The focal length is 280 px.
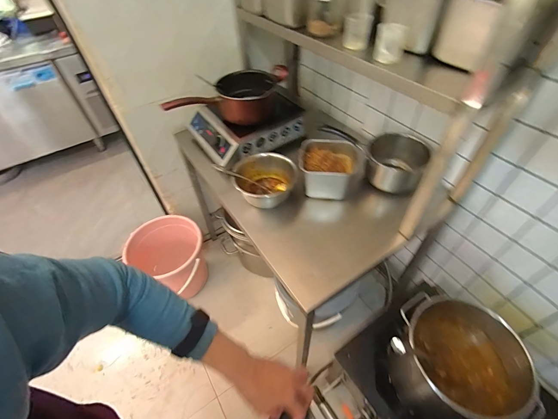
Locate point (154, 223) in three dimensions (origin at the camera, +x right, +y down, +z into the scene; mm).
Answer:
(-593, 69, 1327)

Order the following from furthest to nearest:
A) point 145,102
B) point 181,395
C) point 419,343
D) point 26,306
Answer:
point 181,395
point 145,102
point 419,343
point 26,306

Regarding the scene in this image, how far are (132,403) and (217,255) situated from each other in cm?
72.3

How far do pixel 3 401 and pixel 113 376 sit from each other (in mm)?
1330

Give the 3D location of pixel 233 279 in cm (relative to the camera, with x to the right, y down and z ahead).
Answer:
(-24.2, 37.3, 148.6)

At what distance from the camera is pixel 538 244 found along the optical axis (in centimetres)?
72.5

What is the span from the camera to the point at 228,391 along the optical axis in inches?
45.73

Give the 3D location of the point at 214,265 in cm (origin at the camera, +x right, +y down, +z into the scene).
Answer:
(-35.7, 31.0, 153.8)

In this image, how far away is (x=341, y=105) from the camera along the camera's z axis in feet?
3.632

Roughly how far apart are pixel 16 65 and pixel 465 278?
2.422m

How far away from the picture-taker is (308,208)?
0.890 meters

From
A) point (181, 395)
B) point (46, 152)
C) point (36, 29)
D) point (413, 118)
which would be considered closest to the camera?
point (413, 118)

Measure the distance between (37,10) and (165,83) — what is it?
1493 millimetres

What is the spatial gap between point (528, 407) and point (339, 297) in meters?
0.568

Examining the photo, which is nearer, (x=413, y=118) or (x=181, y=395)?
(x=413, y=118)

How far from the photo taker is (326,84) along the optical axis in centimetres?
114.1

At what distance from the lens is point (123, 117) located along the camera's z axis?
103.6 centimetres

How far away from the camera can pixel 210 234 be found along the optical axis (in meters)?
1.677

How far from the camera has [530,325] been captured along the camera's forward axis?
823mm

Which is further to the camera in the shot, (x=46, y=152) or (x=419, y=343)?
(x=46, y=152)

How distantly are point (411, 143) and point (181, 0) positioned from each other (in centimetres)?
89.3

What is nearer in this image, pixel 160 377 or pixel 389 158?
pixel 389 158

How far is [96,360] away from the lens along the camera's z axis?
48.10 inches
